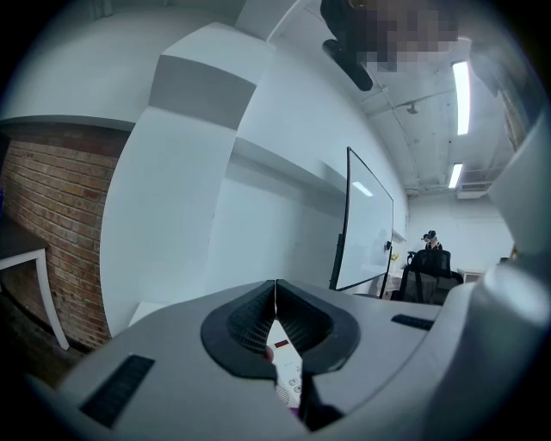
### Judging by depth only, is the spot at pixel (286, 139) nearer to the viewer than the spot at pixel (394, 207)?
yes

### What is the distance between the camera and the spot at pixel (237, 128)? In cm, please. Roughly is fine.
48

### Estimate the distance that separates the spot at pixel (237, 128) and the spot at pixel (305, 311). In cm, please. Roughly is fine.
62

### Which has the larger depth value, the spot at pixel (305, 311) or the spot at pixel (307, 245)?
spot at pixel (307, 245)

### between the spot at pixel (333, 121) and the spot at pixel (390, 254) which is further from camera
spot at pixel (390, 254)

